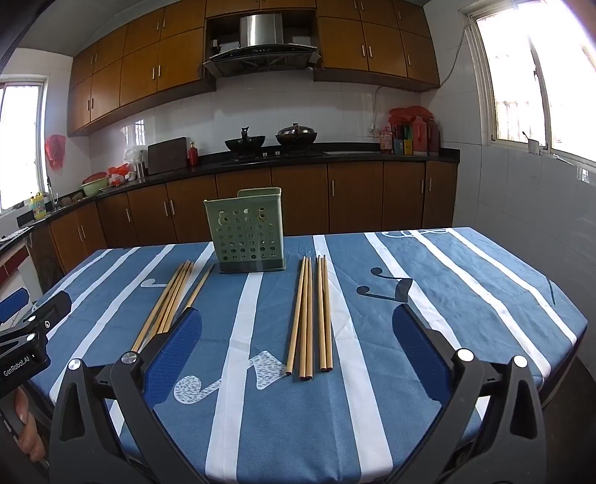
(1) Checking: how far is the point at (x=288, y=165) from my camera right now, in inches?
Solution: around 57.6 in
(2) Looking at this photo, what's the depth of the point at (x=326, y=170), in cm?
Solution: around 150.1 cm
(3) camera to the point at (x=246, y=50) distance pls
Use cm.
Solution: around 119.0 cm
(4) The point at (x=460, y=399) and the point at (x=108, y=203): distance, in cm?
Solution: around 211.4 cm
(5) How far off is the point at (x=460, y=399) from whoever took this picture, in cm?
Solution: around 4.3 cm
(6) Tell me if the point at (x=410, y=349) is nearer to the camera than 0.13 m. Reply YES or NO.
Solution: YES
